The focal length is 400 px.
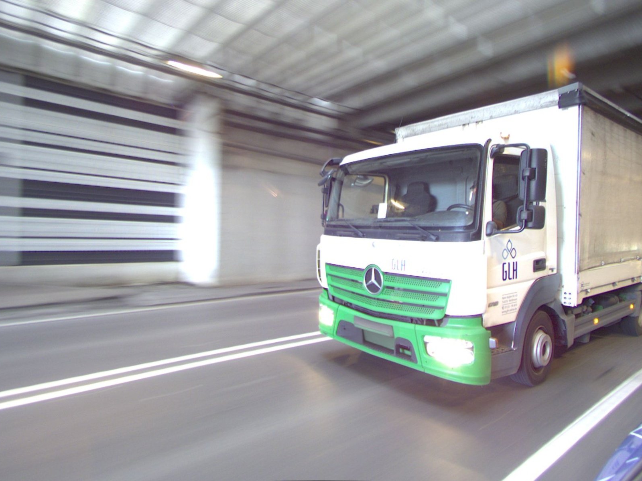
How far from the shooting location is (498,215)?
4144 millimetres

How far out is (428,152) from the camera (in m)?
3.99

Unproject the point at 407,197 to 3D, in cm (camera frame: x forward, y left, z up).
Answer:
(583, -126, 60)

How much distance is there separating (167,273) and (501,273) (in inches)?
362

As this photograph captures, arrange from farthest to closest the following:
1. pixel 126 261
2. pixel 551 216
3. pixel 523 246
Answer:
pixel 126 261 > pixel 551 216 > pixel 523 246

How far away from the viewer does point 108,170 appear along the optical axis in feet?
32.0

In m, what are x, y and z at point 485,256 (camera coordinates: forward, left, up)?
(3.43, -1.42, -0.13)

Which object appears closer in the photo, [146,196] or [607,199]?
[607,199]

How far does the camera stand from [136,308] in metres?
7.65

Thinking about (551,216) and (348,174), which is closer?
(551,216)

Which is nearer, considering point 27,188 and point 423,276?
point 423,276

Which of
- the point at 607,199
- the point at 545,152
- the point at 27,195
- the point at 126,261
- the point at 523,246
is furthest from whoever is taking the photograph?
the point at 126,261

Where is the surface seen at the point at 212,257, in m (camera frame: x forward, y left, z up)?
(9.89, 2.69, -0.39)

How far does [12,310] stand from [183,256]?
4.24 m

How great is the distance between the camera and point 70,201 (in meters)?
9.23

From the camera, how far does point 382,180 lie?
574cm

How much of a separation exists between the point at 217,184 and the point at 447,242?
7446 millimetres

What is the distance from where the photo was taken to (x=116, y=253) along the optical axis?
32.5 ft

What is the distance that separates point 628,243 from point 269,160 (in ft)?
26.9

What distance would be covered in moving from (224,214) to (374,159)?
6.25 meters

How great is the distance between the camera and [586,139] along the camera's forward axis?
4203mm

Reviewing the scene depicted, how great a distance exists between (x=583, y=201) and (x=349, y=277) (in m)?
2.65

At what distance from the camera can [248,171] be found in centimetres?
1052
